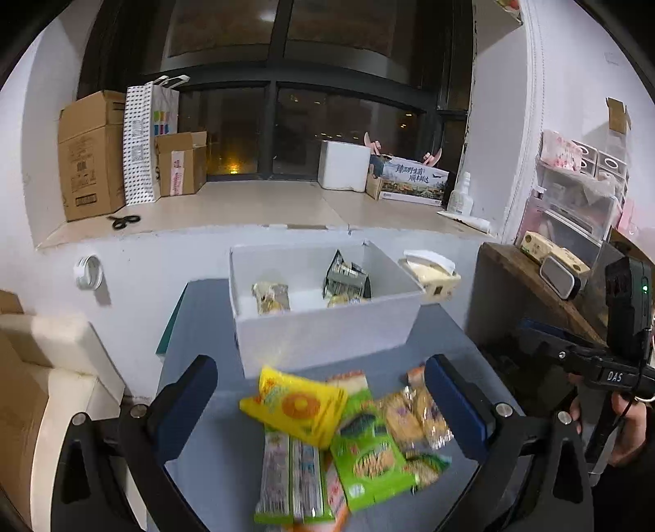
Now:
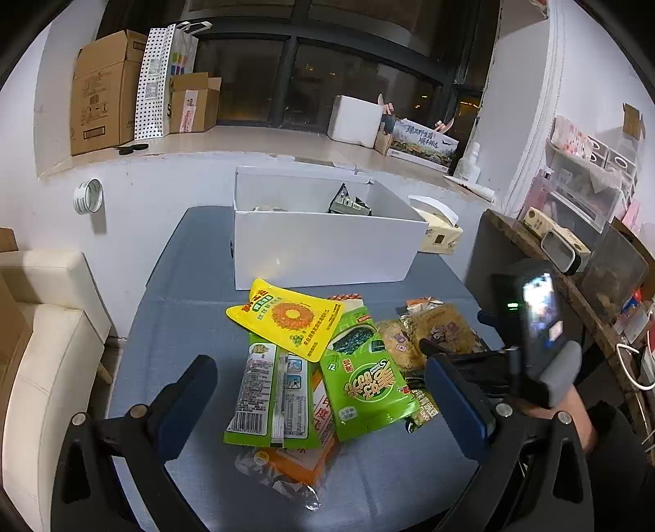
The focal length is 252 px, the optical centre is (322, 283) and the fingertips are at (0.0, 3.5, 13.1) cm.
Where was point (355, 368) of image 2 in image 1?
[361, 451]
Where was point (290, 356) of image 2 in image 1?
[303, 445]
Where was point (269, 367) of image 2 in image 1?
[285, 456]
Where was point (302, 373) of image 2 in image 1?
[315, 460]
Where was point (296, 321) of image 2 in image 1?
[305, 412]
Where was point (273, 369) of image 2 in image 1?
[289, 457]
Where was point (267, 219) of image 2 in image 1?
[268, 322]
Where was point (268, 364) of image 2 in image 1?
[284, 453]
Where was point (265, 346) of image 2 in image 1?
[278, 436]
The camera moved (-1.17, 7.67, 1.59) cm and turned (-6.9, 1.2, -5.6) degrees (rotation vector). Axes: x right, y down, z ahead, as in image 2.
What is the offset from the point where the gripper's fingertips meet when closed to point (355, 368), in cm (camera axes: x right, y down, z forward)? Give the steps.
In image 1: (361, 451)
Lens distortion: too large to triangulate
Estimated depth ≈ 23.9 cm
Right of the camera ≈ 3.3 cm
Down from the camera ≈ 8.5 cm
Offset = (right, down, depth) - fingertips = (3.3, 8.5, 23.9) - (0.0, 3.5, 13.1) = (3.3, 5.0, 10.8) cm
Between the fingers? no
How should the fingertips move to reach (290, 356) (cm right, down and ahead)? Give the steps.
In image 1: (303, 445)
Lens distortion: too large to triangulate
Estimated depth ≈ 25.0 cm
Right of the camera ≈ -3.3 cm
Down from the camera ≈ 7.5 cm
Offset = (right, down, depth) - fingertips = (-3.3, 7.5, 25.0) - (0.0, 3.5, 13.1) = (-3.3, 4.0, 11.9) cm
Between the fingers? no
